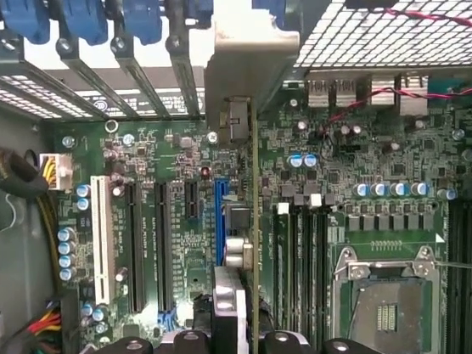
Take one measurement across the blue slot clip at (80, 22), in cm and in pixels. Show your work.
Real size ≈ 1.3 cm
Edges: (65, 22), (107, 22)
Apparent size = 107 - 65 = 42 px
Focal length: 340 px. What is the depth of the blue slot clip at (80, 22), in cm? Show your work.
Distance from the camera = focal length × real size / apparent size = 340 × 1.3 / 42 = 10.5 cm
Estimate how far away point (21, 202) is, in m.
0.201
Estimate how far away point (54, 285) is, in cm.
23.6
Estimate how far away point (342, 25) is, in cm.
14.2
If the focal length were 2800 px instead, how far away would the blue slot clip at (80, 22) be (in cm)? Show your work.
Distance from the camera = focal length × real size / apparent size = 2800 × 1.3 / 42 = 86.7 cm
